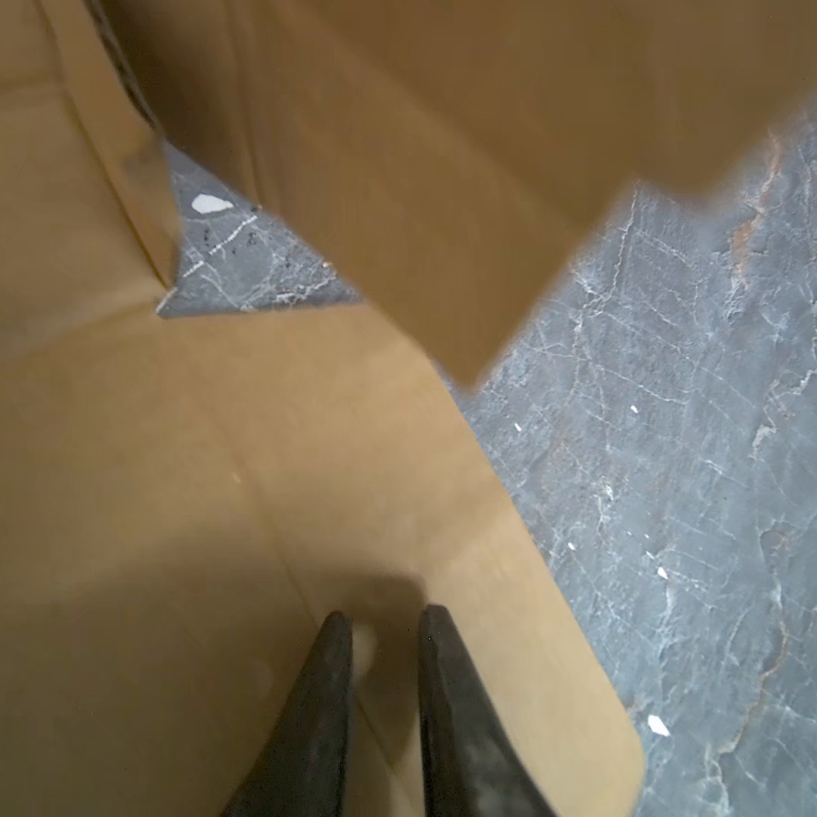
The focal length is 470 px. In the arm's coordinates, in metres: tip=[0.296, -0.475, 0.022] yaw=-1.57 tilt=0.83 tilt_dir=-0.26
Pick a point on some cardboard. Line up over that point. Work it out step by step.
Cardboard: at (29, 584)
Spot straight below the gripper: (372, 642)
Offset right in the image ~ -0.066 m
Offset up in the image ~ 0.012 m
Image right, in the arm's axes = (cos(yaw), sin(yaw)) = (cos(-1.57), sin(-1.57)) = (0.001, -1.000)
Image up, in the arm's axes = (-sin(yaw), cos(yaw)) = (1.000, 0.001)
Move = offset right * image right + offset up * image up = -0.066 * (0.001, -1.000) + 0.012 * (1.000, 0.001) = (0.012, 0.066) m
Goal = tip + move = (0.296, -0.475) + (0.012, 0.066) = (0.308, -0.409) m
Length of the move = sqrt(0.012**2 + 0.066**2) = 0.067 m
Lined up before the move (within 0.02 m)? 0.067 >= 0.02, so no
